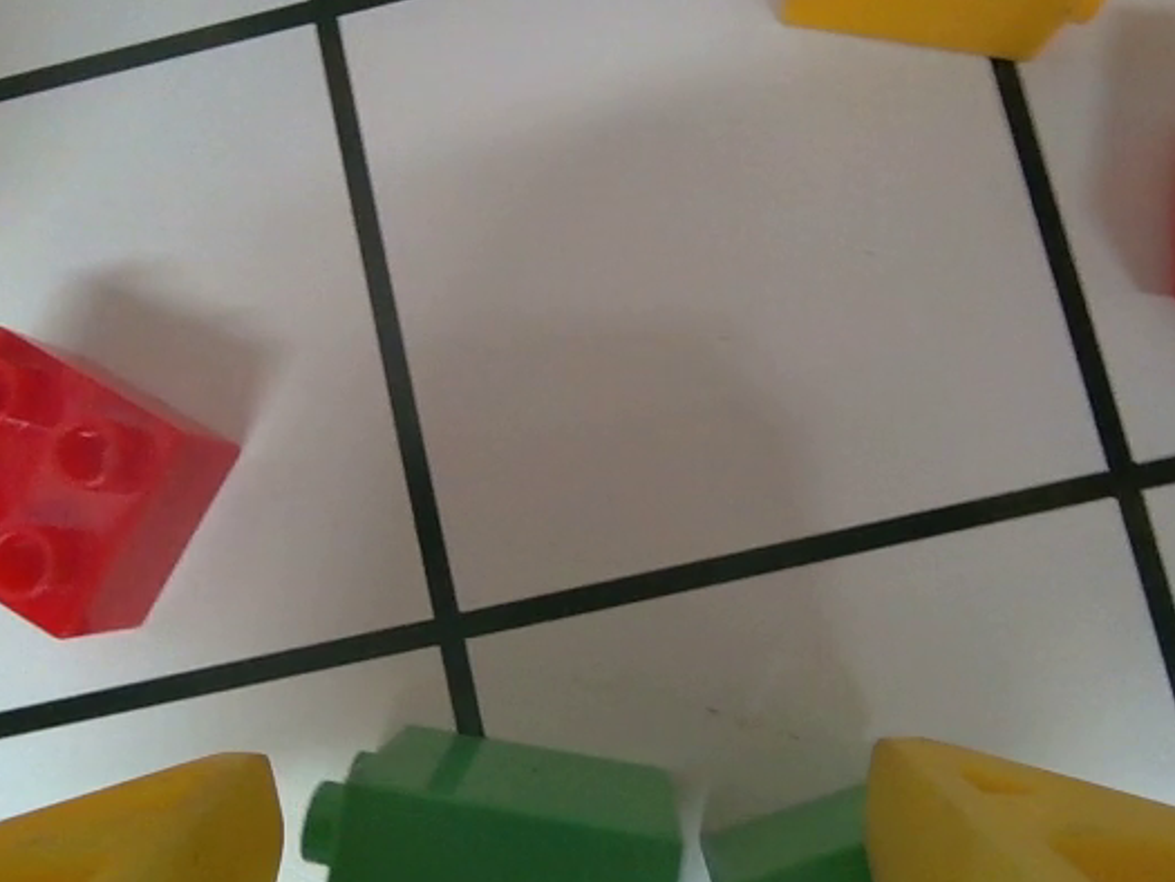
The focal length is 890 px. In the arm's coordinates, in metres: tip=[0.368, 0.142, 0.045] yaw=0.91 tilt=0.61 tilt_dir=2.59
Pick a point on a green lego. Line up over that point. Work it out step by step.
Green lego: at (495, 867)
Spot straight below the gripper: (573, 775)
Error right in the image ≈ -0.007 m
Error up in the image ≈ -0.008 m
Image right, in the arm's axes = (cos(yaw), sin(yaw)) = (cos(0.91), sin(0.91)) = (0.614, 0.790)
Image up, in the arm's axes = (-sin(yaw), cos(yaw)) = (-0.790, 0.614)
Move = error right × image right + error up × image up = -0.007 × (0.614, 0.790) + (-0.008) × (-0.790, 0.614) = (0.002, -0.010) m
Target = tip + move = (0.368, 0.142) + (0.002, -0.010) = (0.370, 0.132) m
Distance to move = √(0.002² + (-0.010)²) = 0.010 m
Already lined up (within 0.02 m)? 0.010 < 0.02, so yes
